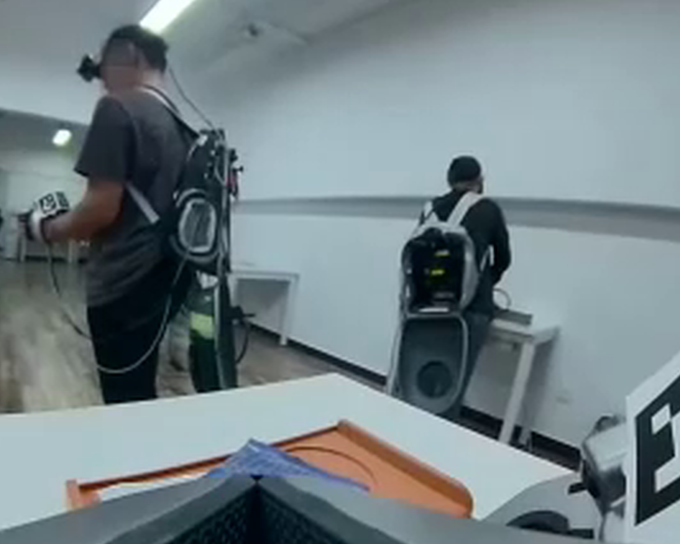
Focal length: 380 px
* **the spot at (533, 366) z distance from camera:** 2.3 m.
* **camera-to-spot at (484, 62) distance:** 2.4 m.
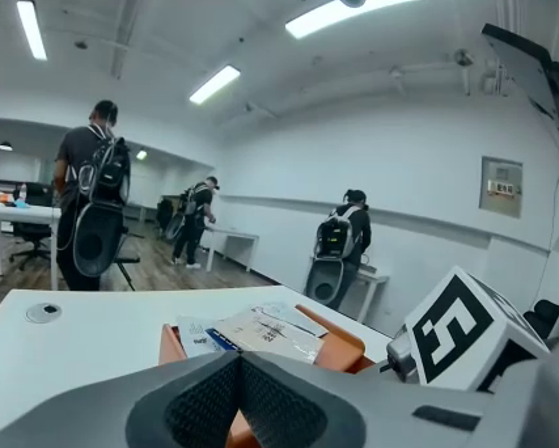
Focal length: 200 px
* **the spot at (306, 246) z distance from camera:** 3.0 m.
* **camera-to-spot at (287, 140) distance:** 3.4 m.
